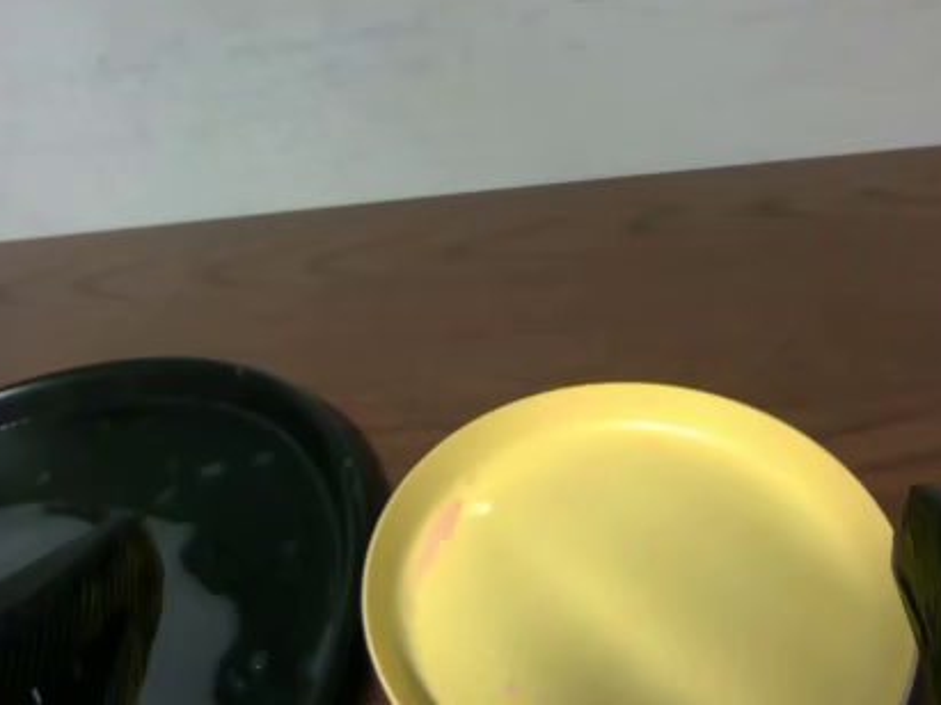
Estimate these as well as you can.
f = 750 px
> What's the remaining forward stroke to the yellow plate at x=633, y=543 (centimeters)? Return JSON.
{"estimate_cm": 15.3}
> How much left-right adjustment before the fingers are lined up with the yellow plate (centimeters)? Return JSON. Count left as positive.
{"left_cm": -4.9}
